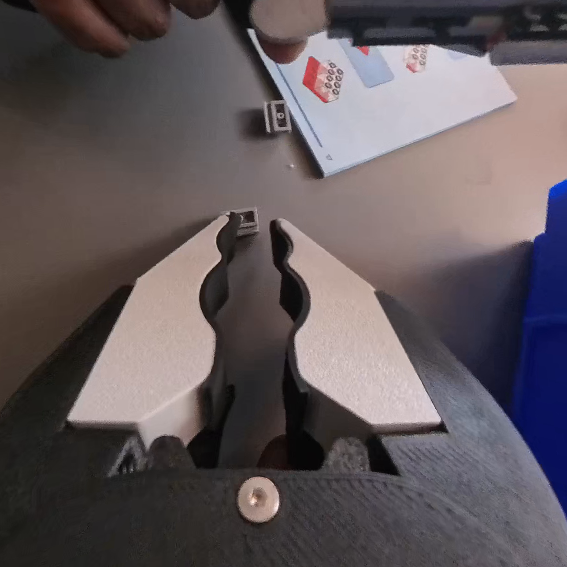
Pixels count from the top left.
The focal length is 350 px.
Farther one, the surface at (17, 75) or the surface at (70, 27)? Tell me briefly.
It's the surface at (17, 75).

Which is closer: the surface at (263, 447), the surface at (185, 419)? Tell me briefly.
The surface at (185, 419), I think.

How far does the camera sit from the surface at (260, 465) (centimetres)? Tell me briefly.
Looks like 14.1 centimetres.

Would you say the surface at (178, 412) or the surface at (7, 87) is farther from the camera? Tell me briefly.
I'd go with the surface at (7, 87).

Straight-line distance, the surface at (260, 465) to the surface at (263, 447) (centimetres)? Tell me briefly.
Looks like 0.6 centimetres.

